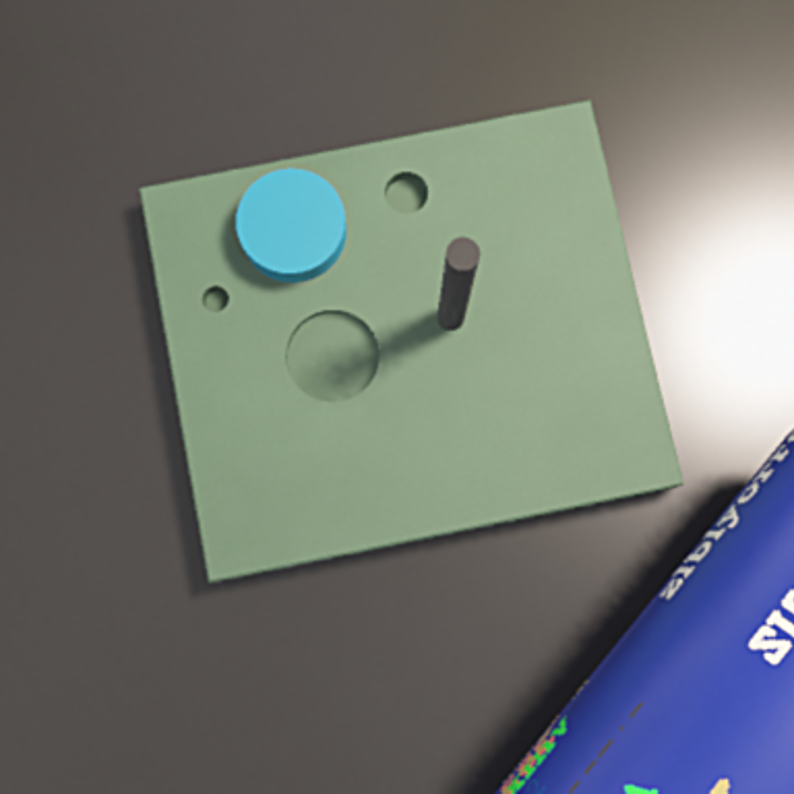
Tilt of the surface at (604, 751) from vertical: 37°
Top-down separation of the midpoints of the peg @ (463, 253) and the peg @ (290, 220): 4.3 centimeters
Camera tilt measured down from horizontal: 81°
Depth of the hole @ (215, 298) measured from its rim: 0.5 centimeters
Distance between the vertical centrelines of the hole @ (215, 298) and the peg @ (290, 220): 2.4 centimeters
